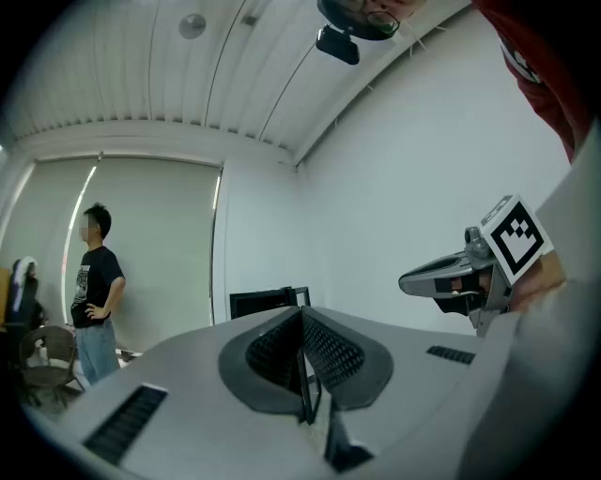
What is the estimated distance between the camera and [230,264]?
1.221m

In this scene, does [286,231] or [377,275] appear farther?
[286,231]

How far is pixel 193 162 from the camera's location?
1441 millimetres

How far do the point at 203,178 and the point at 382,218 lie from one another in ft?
6.572

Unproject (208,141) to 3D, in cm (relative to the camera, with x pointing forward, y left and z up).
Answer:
(146.7, 121.5, 129.0)

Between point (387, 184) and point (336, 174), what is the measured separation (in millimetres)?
660

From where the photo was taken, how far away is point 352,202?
1.363 m

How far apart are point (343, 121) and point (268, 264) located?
6.790 feet

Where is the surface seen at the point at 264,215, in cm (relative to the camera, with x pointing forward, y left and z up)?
(160.6, 41.1, 26.7)

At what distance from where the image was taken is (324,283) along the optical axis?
1.519 meters

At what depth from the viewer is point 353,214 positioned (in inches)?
52.70

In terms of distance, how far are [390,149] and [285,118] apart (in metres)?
1.336

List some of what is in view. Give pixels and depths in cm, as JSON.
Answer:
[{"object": "fridge", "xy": [269, 303], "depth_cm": 88.8}]

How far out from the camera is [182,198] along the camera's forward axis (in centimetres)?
127.8

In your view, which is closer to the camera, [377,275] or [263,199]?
[377,275]

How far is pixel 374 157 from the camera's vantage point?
46.75 inches

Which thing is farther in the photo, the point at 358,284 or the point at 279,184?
the point at 279,184

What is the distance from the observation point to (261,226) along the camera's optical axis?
5.040 ft
